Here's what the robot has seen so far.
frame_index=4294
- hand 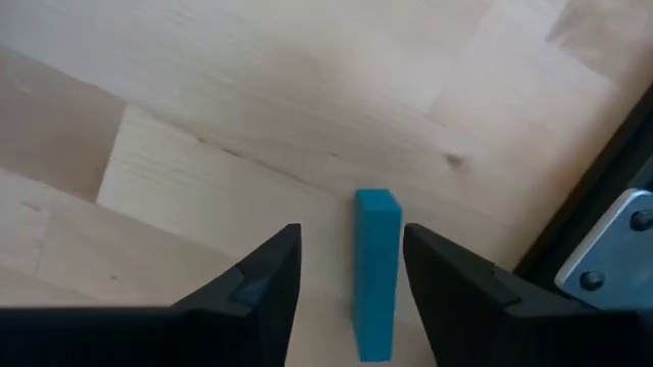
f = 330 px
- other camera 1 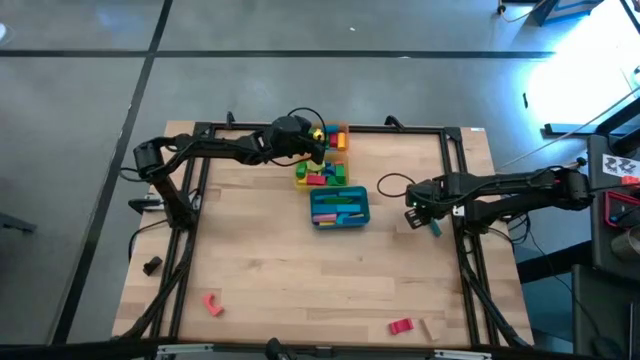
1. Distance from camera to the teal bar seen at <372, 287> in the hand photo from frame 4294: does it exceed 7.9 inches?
No
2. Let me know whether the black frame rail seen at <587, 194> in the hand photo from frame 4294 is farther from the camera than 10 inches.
No
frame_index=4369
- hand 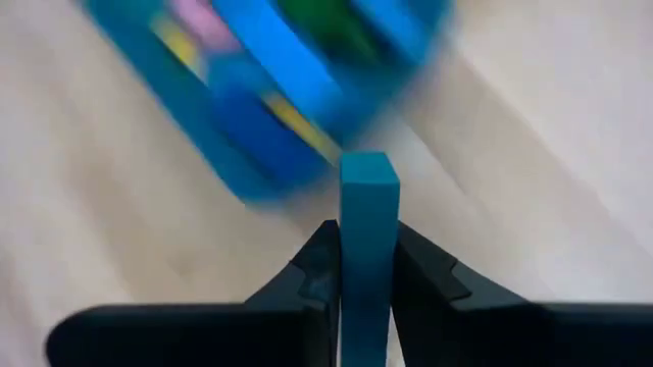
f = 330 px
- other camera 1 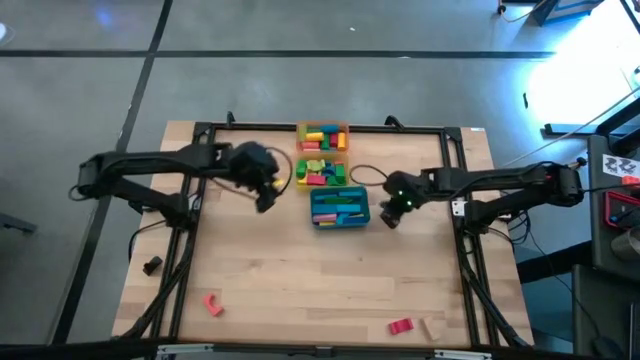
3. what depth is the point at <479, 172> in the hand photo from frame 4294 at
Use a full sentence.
Looking through the camera, the point at <479, 172> in the hand photo from frame 4294 is about 5.7 inches away.
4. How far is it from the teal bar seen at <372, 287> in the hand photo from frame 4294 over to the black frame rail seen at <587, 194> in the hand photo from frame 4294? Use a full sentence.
The direct distance between the teal bar seen at <372, 287> in the hand photo from frame 4294 and the black frame rail seen at <587, 194> in the hand photo from frame 4294 works out to 4.0 inches.
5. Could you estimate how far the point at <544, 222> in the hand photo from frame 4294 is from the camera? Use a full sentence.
Relative to the camera, the point at <544, 222> in the hand photo from frame 4294 sits at a depth of 6.0 inches.
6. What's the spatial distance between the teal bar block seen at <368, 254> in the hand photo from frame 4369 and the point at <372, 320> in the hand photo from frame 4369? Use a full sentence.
The real-world distance between the teal bar block seen at <368, 254> in the hand photo from frame 4369 and the point at <372, 320> in the hand photo from frame 4369 is approximately 0.8 inches.
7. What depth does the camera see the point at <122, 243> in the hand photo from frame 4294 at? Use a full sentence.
The camera is separated from the point at <122, 243> in the hand photo from frame 4294 by 5.8 inches.
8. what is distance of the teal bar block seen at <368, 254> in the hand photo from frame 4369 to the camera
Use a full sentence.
The distance between the lens and the teal bar block seen at <368, 254> in the hand photo from frame 4369 is 3.3 inches.
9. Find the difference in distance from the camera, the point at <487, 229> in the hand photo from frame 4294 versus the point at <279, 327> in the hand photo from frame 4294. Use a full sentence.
The depth gap between the point at <279, 327> in the hand photo from frame 4294 and the farther point at <487, 229> in the hand photo from frame 4294 is 3.0 inches.
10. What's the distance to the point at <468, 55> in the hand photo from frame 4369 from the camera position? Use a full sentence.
The camera sees the point at <468, 55> in the hand photo from frame 4369 at a depth of 6.9 inches.
